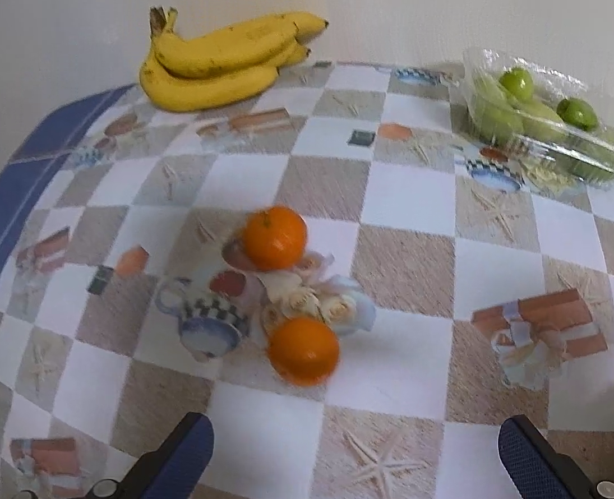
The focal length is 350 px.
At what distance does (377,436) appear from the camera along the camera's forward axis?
160 mm

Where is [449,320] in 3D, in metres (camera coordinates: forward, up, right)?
(0.191, -0.041, 0.085)

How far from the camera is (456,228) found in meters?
0.23

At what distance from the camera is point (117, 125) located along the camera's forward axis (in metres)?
0.38

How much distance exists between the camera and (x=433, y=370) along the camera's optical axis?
176 millimetres

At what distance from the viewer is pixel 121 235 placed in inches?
10.49

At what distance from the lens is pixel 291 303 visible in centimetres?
21.1

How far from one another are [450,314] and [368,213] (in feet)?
0.30

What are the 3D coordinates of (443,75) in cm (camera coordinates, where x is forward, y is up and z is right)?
(35.7, 21.8, 15.3)

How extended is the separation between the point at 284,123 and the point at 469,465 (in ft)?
1.02

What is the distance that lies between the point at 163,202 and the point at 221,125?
105mm

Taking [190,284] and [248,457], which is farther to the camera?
[190,284]

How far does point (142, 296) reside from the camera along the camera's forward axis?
0.23 meters

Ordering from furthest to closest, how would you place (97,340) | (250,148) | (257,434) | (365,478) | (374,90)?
1. (374,90)
2. (250,148)
3. (97,340)
4. (257,434)
5. (365,478)

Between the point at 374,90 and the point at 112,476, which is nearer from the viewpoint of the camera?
the point at 112,476

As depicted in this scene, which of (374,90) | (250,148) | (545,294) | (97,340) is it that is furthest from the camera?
(374,90)

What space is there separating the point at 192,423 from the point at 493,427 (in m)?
0.16

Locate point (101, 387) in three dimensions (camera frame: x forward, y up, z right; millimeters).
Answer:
(195, -86, -146)

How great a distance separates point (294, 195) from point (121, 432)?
20.7 cm

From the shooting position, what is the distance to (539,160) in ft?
0.85

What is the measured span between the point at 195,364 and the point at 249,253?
7.6 cm

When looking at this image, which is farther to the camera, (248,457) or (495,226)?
(495,226)

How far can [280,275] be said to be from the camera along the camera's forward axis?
224 mm
